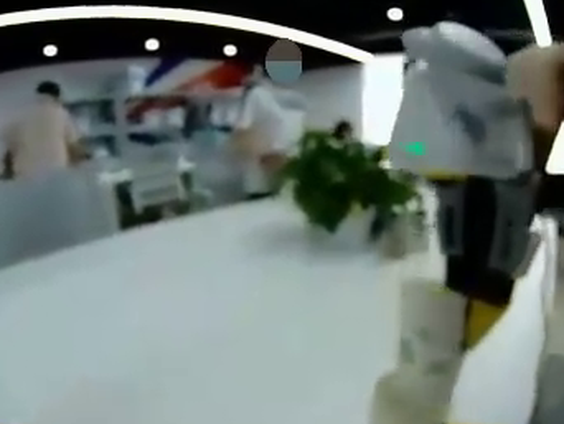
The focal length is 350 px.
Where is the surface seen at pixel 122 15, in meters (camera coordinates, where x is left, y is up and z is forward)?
(1.563, 2.228, 3.108)

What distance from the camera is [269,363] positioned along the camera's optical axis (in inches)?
17.99

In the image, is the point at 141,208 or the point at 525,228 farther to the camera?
the point at 141,208

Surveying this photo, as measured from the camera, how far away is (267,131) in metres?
1.733

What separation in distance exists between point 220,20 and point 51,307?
13.867 feet

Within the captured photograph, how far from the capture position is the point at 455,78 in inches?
5.20

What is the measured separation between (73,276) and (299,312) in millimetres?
571

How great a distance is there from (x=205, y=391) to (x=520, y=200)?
15.76 inches

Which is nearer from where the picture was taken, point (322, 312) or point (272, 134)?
point (322, 312)

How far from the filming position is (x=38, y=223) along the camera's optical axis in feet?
3.057

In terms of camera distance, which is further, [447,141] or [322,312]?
[322,312]

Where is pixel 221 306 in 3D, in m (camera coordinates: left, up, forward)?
(0.110, -0.172, 0.623)

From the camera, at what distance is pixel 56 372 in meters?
0.399

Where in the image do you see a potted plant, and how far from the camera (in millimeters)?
[348, 183], 833 millimeters

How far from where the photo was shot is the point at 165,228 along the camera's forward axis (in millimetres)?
1153

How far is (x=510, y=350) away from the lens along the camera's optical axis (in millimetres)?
472

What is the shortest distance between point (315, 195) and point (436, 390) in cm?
68.6

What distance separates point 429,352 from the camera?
0.224 m
